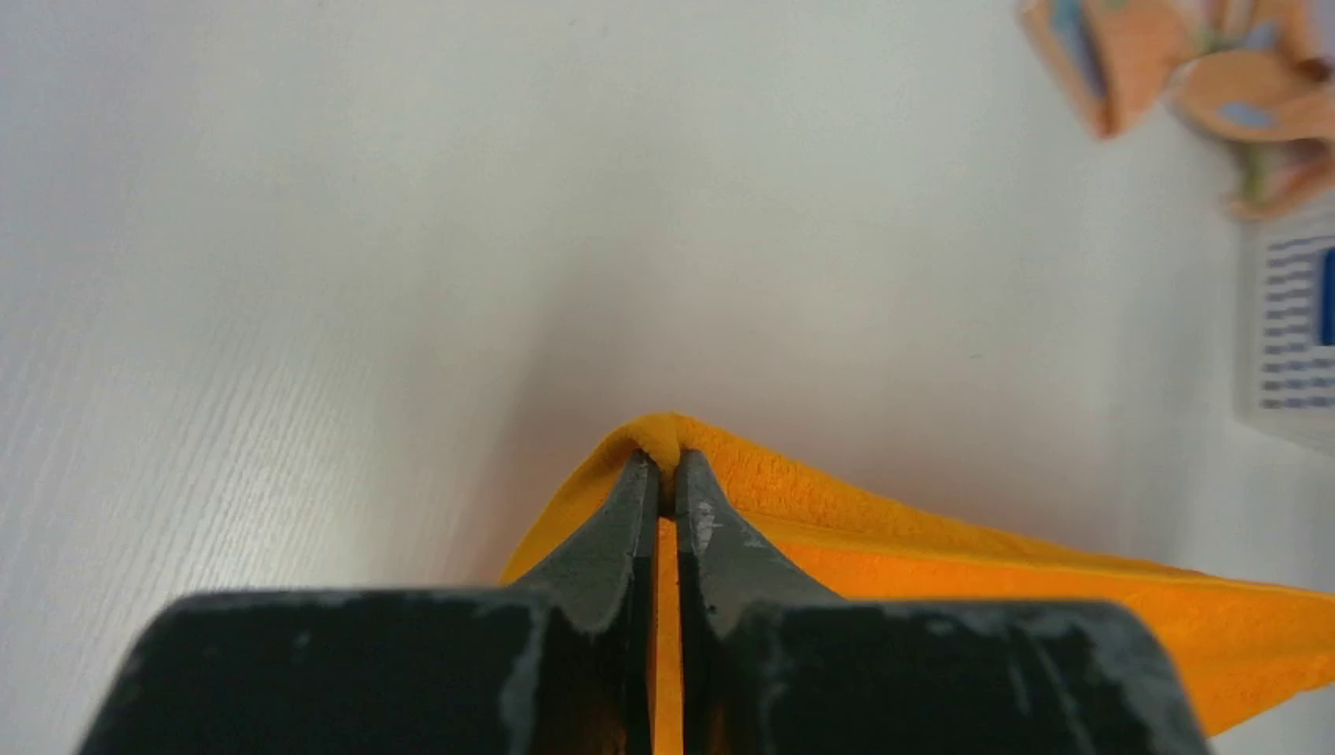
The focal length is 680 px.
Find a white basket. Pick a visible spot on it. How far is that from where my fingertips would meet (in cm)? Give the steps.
Where the fingertips would meet: at (669, 464), depth ≈ 14.9 cm
White basket: at (1294, 323), depth ≈ 52.6 cm
Ahead = object depth - fingertip depth = 52.6 - 14.9 = 37.7 cm
Right of the fingertips ≈ 48.4 cm
Down from the fingertips ≈ -6.3 cm
Total distance = √(ahead² + right² + down²) = √(37.7² + 48.4² + (-6.3)²) = 61.7 cm
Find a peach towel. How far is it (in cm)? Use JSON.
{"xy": [1197, 71], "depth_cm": 54.5}
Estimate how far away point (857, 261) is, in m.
0.410
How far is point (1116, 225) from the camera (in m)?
0.505
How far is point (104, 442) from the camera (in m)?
0.264
